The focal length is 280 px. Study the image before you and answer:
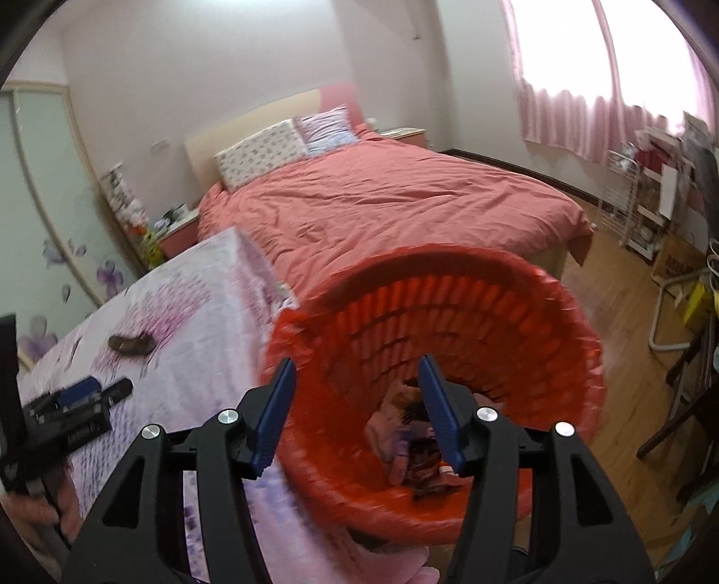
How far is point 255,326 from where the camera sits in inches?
11.11

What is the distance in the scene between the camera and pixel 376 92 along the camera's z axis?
2.071 metres

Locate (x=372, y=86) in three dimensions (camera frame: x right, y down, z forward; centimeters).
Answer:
(12.6, -189.1, 202.5)

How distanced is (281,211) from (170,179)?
1426 mm

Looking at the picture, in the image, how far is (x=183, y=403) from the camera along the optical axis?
7.65 inches

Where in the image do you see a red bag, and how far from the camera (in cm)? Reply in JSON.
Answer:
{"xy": [561, 324], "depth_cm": 19.3}

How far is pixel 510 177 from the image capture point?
93.6 cm

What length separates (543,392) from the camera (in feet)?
0.716

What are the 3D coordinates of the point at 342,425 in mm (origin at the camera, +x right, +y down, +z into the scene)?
(-16, 134, 259)

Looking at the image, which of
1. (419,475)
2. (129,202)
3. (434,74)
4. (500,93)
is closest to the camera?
(419,475)

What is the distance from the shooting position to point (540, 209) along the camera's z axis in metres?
0.753

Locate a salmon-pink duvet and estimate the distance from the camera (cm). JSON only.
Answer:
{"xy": [382, 201], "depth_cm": 102.8}

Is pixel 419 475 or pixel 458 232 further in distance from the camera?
pixel 458 232

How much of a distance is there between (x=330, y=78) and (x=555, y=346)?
99.93 inches

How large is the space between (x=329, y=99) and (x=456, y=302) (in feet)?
7.548

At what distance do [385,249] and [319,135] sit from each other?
1.654 metres

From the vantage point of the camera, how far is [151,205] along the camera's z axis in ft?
5.777

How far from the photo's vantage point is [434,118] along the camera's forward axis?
8.001 ft

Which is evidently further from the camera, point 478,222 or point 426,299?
point 478,222
